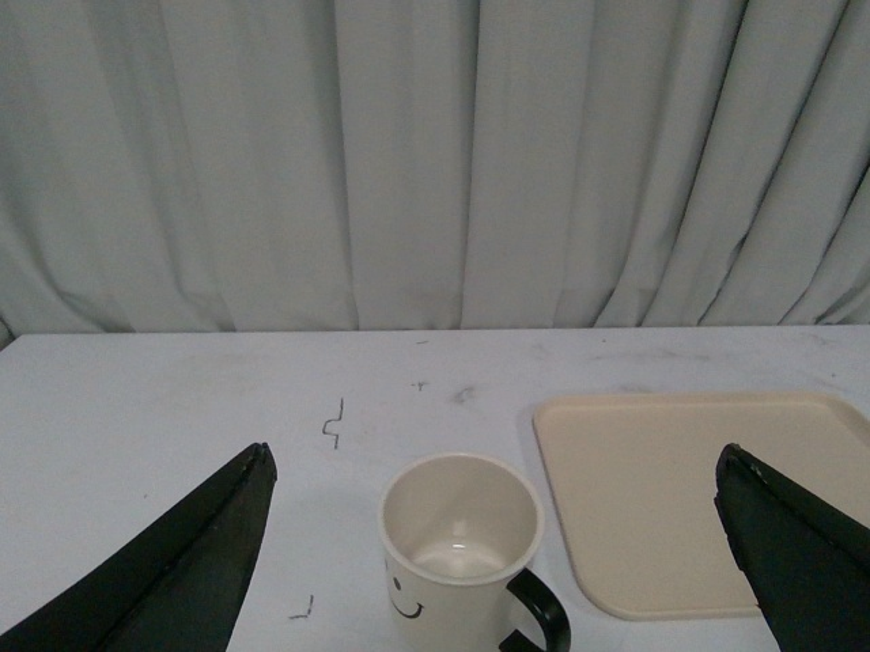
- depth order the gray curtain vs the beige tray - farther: the gray curtain
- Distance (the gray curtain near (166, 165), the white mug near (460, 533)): 425 millimeters
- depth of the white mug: 388 millimeters
